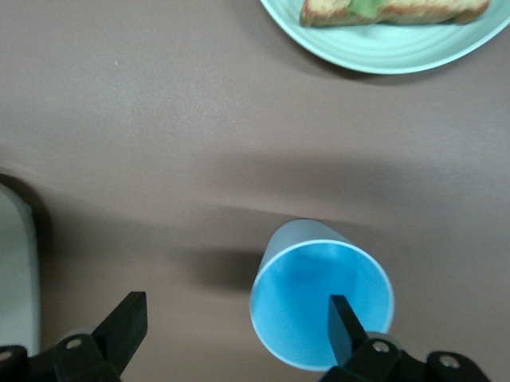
1. What distance separates the blue cup at <311, 263> from the camera? Use cm.
24.6cm
2. Looking at the image, how far left or right of the fingertips is the blue cup at <311, 263>? Use cm.
right 5.3cm
